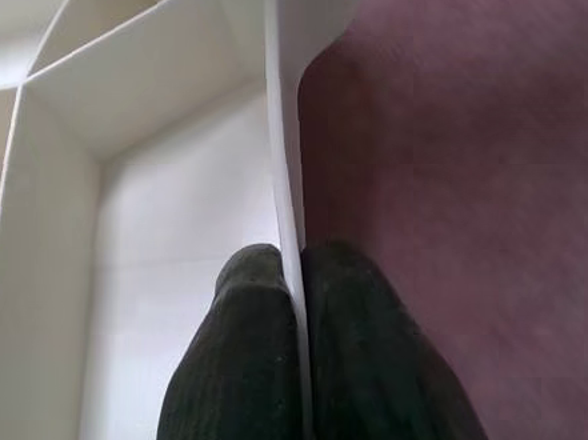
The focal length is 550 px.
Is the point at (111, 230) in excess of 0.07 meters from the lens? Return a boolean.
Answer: True
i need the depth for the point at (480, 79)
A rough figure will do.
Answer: 0.17 meters.
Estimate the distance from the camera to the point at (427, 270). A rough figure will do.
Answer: 0.15 meters.
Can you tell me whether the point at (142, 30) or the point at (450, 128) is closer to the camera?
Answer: The point at (142, 30).
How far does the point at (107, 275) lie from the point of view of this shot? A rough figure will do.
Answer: 0.15 meters.
